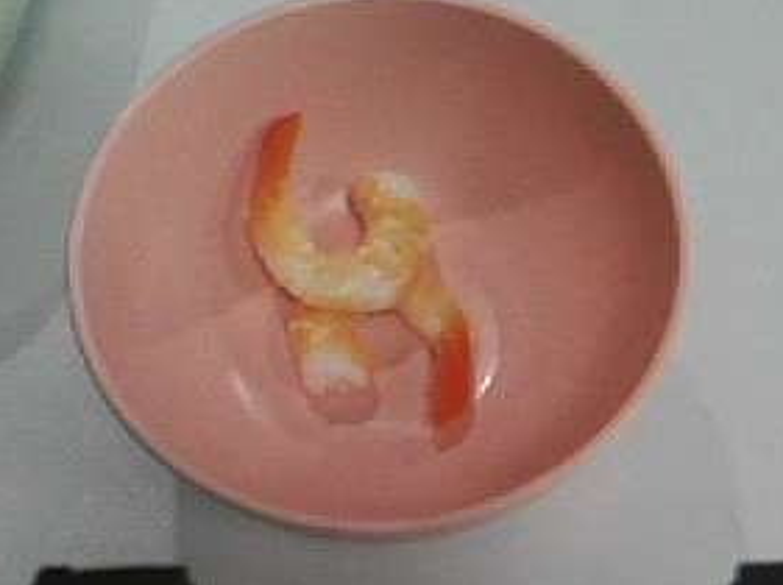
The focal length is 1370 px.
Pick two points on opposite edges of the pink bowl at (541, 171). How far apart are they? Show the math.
Real span ≈ 13.1 cm
Edges: (71, 264), (684, 264)
Span in the image = 684 − 71 = 613 px
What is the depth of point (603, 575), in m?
0.325
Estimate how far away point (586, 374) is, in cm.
31.4
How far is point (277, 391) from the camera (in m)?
0.334
